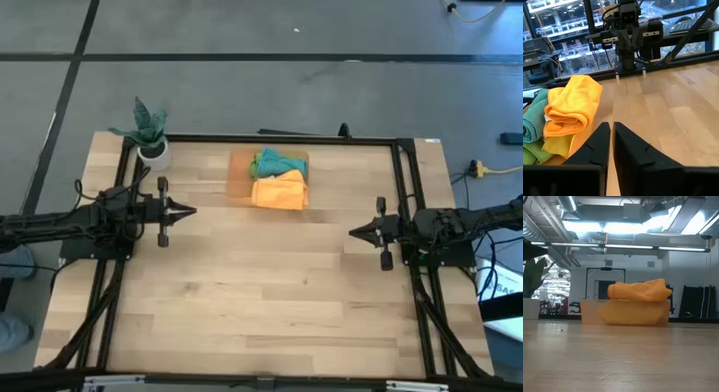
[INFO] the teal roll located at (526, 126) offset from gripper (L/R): 13.9 cm to the left
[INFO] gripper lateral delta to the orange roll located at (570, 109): 5.6 cm to the left
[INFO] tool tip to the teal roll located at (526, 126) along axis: 19.2 cm
